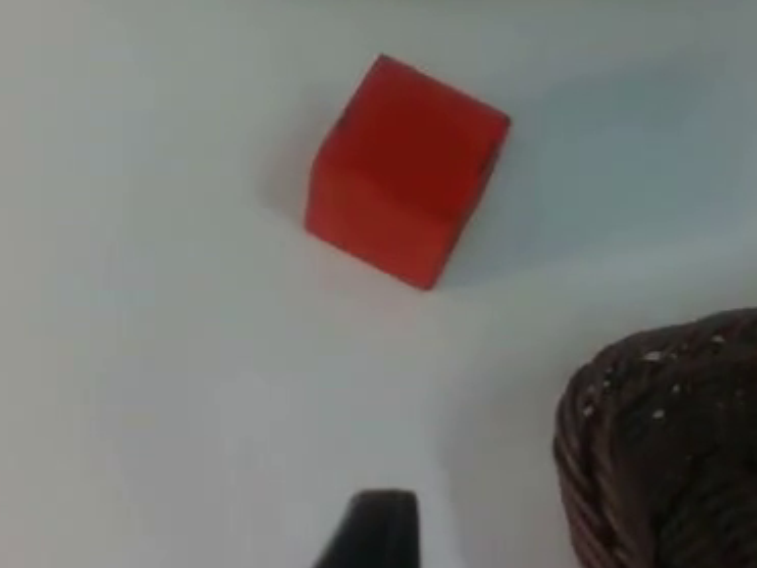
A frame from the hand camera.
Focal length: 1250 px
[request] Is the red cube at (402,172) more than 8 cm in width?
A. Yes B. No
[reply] B
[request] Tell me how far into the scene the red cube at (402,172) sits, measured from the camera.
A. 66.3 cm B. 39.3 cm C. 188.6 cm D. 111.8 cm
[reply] B
